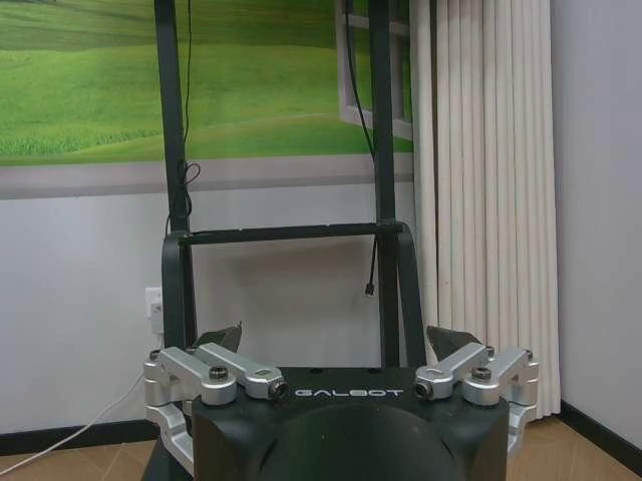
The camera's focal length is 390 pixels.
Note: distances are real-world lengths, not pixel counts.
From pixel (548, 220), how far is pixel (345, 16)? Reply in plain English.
About 77 centimeters, straight-line.
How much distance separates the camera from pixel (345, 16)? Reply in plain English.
Estimated at 106 centimeters.
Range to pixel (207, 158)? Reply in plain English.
104 centimeters, roughly.
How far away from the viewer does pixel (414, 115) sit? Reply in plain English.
Depth: 103 centimeters.
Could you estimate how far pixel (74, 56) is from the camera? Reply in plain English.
I'd say 98 centimeters.
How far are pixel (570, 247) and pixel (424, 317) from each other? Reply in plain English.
Roughly 42 centimeters in a straight line.
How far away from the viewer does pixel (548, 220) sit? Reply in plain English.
About 102 centimeters.
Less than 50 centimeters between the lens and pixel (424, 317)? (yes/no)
No
